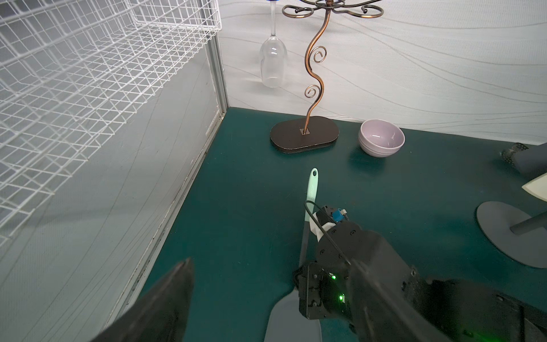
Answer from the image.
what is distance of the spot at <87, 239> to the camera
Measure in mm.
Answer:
280 millimetres.
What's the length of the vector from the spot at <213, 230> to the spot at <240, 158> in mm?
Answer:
201 millimetres.
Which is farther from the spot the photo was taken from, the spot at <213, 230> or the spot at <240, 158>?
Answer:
The spot at <240, 158>.
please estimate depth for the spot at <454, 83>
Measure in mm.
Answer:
500 millimetres.
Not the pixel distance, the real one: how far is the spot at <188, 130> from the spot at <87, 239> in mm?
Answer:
288 millimetres.
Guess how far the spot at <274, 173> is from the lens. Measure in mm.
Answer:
512 millimetres.
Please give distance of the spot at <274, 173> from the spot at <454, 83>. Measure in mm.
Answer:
520 millimetres.
